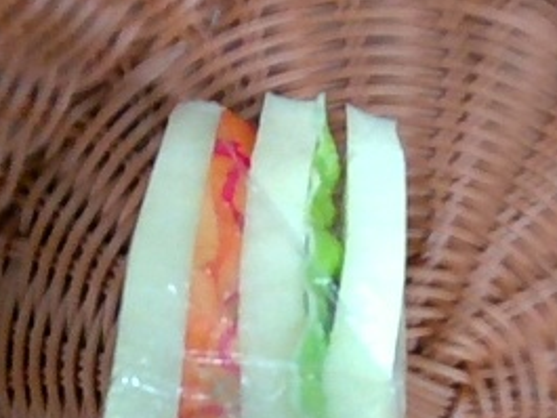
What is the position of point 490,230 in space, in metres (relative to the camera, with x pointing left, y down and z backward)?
(-0.055, 0.005, -0.206)

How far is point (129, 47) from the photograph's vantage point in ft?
0.68

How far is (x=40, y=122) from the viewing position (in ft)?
0.69

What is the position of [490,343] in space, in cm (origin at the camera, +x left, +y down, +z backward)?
(-5.6, 3.5, -20.7)

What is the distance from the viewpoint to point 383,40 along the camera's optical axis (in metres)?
0.21

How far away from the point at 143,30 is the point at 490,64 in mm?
85

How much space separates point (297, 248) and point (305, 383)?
26mm

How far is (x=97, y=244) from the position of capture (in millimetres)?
212

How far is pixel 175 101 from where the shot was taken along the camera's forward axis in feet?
0.69

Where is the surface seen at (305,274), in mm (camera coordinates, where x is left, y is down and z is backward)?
(-5, 12, -144)

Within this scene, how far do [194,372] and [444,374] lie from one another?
0.320 ft

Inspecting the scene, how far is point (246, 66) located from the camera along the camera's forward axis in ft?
0.68

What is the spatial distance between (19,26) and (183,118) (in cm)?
5.3

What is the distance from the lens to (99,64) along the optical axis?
0.686 feet

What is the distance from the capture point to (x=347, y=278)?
0.14m

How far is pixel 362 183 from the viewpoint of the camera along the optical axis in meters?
0.16

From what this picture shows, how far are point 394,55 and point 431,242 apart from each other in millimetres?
48

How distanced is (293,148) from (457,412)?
0.09 metres
